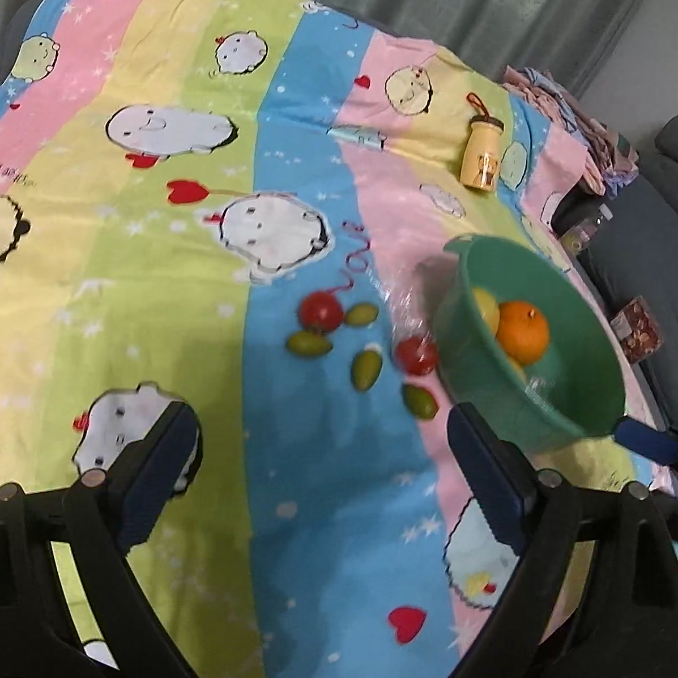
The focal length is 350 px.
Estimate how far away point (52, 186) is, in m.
0.228
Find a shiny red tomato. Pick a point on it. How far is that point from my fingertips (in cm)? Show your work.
Where the fingertips would meet: at (325, 402), depth ≈ 13.1 cm
Shiny red tomato: at (417, 354), depth ≈ 23.9 cm
Ahead = object depth - fingertip depth = 23.9 - 13.1 = 10.8 cm
Right of the fingertips ≈ 6.4 cm
Down from the fingertips ≈ -0.5 cm
Straight-line distance = sqrt(ahead^2 + right^2 + down^2) = sqrt(10.8^2 + 6.4^2 + (-0.5)^2) = 12.6 cm
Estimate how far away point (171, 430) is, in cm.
9.2
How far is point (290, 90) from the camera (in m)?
0.451
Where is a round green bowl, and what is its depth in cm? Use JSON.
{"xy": [578, 400], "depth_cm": 27.5}
